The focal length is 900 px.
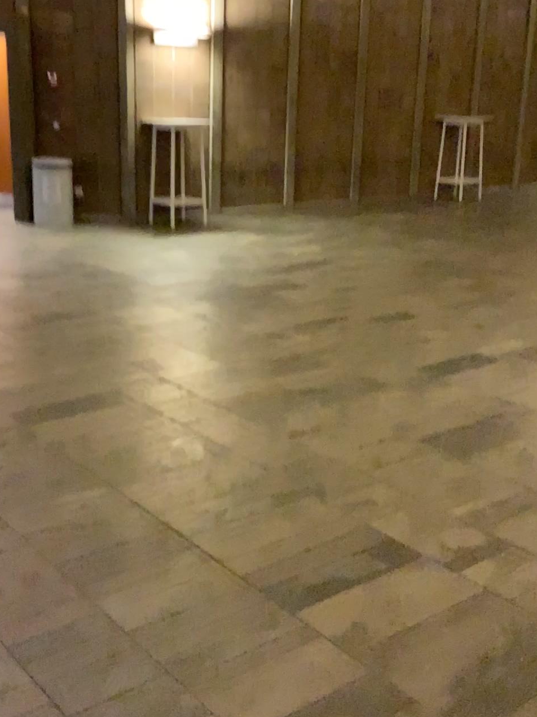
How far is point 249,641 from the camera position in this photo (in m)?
2.64

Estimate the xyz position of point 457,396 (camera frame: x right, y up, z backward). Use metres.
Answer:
(0.98, -0.19, -4.74)

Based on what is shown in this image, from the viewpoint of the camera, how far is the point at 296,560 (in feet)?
10.2

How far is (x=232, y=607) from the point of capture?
2.81 meters

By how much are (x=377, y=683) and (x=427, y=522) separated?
1.01m

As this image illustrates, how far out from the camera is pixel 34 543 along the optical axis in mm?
3125

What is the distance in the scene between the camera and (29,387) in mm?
4690

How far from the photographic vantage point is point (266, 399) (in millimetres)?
4610

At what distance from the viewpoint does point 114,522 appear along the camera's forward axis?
3.31m

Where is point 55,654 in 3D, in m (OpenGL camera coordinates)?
(-0.60, -0.82, -2.54)

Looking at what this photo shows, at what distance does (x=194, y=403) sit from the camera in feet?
14.9

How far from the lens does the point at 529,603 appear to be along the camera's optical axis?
2.88 meters

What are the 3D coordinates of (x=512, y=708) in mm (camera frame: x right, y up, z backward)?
(628, -903, -2397)
